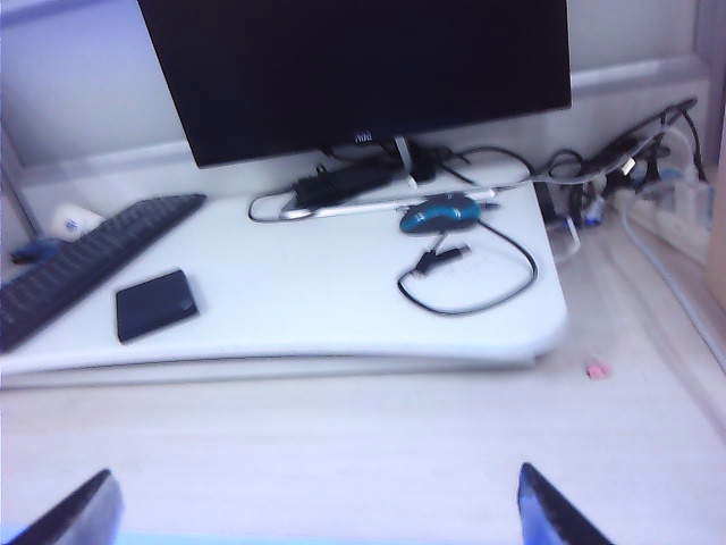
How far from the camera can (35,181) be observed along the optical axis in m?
0.975

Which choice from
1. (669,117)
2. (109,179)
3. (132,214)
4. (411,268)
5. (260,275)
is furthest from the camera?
(109,179)

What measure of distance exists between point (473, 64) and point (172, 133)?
53.8 cm

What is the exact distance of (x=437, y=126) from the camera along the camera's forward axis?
0.689 metres

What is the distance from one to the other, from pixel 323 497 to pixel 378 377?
13.0cm

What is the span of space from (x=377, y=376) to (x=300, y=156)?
0.482 metres

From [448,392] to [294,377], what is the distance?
155 mm

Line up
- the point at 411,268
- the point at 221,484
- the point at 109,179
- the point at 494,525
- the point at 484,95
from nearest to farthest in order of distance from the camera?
the point at 494,525 → the point at 221,484 → the point at 411,268 → the point at 484,95 → the point at 109,179

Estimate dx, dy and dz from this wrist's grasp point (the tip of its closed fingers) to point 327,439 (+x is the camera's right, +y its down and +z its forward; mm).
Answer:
(-26, 104, 335)

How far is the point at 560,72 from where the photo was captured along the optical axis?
627mm

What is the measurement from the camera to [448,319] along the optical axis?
0.447 meters

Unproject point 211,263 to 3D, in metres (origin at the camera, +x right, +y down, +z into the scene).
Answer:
(-0.203, -0.009, 0.662)

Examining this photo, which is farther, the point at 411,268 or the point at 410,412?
the point at 411,268

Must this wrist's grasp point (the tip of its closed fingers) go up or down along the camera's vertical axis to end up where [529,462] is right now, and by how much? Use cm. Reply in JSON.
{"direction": "down", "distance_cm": 10.1}

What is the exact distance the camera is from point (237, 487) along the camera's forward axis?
1.334 feet

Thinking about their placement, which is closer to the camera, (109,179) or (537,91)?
(537,91)

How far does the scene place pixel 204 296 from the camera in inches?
22.90

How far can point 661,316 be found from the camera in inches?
19.09

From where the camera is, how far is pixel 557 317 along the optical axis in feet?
1.376

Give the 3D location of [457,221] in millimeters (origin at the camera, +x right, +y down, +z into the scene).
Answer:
(100, -56, 586)

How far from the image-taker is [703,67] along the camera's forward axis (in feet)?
2.290

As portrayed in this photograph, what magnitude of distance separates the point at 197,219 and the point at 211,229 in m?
0.066

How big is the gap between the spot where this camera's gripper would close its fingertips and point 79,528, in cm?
3.9

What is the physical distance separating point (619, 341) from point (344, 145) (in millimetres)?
445

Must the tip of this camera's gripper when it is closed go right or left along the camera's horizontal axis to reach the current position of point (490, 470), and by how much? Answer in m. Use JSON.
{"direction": "right", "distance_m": 0.096}

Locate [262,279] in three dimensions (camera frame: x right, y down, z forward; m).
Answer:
(-0.123, 0.010, 0.591)

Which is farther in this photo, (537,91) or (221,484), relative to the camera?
(537,91)
